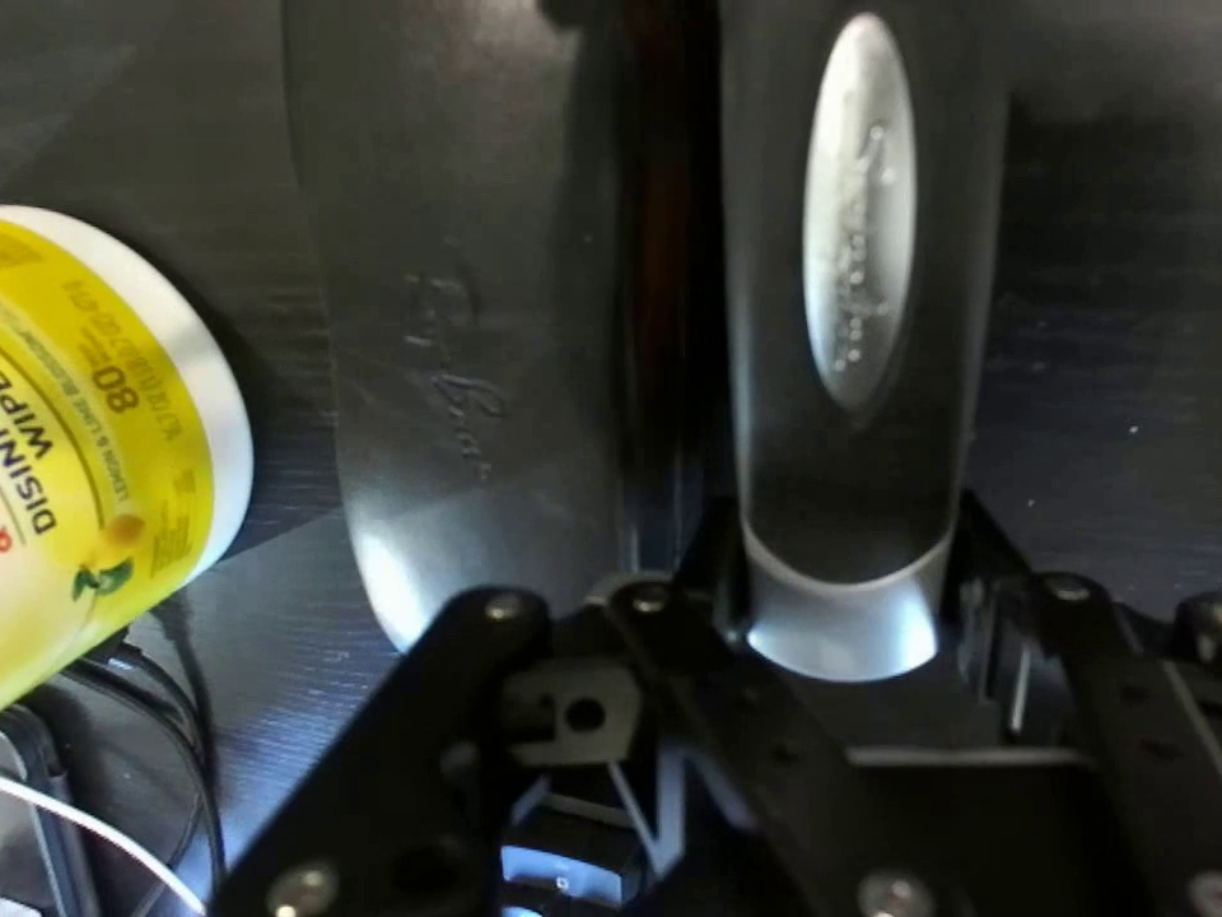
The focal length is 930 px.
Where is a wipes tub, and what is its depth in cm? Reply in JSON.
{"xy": [40, 471], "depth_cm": 18.1}
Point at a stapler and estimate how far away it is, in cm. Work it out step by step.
Position in the image: (856, 345)
Opposite edges: (730, 341), (982, 341)
Span in the image = 982 - 730 = 252 px
Real span: about 3.5 cm
Depth = focal length * real span / span in the image = 930 * 3.5 / 252 = 12.9 cm
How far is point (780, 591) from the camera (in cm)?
14.6
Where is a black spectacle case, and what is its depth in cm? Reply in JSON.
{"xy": [475, 319], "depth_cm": 16.3}
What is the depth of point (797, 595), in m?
0.145
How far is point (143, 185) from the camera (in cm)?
22.3
